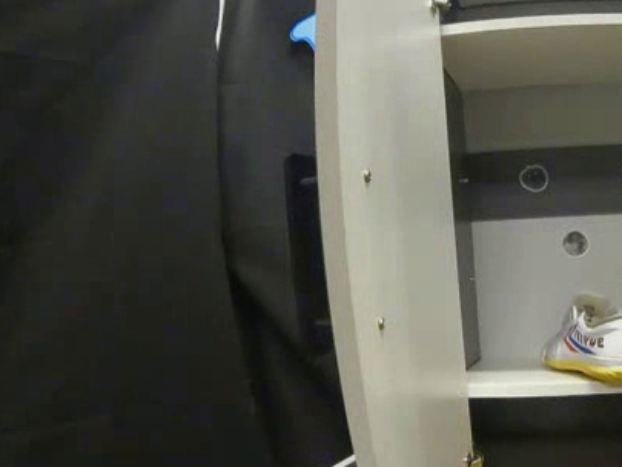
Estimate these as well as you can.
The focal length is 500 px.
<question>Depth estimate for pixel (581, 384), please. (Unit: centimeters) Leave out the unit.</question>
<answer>41.7</answer>
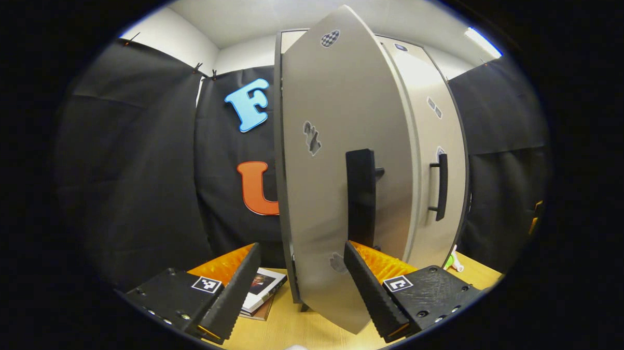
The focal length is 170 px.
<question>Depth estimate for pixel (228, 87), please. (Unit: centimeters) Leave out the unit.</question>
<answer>80.0</answer>
